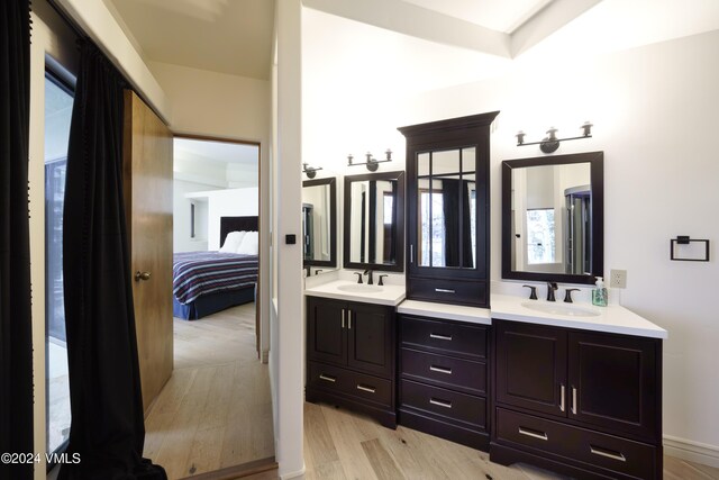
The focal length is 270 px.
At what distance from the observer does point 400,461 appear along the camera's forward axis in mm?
1588

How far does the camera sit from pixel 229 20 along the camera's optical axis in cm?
192

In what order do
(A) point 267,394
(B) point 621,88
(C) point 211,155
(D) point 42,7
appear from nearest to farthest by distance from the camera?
(D) point 42,7, (B) point 621,88, (A) point 267,394, (C) point 211,155

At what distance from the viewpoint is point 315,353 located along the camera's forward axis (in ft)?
6.97

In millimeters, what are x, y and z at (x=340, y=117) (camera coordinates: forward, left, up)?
(2617, 178, 1177)

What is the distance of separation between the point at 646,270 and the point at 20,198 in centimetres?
311

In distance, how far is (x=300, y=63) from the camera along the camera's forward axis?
1440 mm

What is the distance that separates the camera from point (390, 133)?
2.48 metres

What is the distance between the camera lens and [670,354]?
167 cm

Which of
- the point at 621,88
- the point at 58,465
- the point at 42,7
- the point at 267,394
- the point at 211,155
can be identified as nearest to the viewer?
the point at 42,7

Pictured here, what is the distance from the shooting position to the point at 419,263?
2094 mm

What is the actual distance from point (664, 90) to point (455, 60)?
1281mm

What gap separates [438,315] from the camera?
179 centimetres

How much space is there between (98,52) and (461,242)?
2388 mm

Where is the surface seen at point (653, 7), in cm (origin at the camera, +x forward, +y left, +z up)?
(145, -156, 123)

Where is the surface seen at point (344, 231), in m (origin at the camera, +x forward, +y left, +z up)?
(2.56, 0.14, 0.08)

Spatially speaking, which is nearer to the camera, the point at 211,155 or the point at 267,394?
the point at 267,394

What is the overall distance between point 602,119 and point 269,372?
10.8 ft

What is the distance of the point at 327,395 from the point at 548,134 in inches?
99.2

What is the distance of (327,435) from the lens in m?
1.79

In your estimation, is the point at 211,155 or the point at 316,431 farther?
the point at 211,155

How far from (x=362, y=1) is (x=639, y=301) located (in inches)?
101

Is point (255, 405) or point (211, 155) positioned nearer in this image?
point (255, 405)
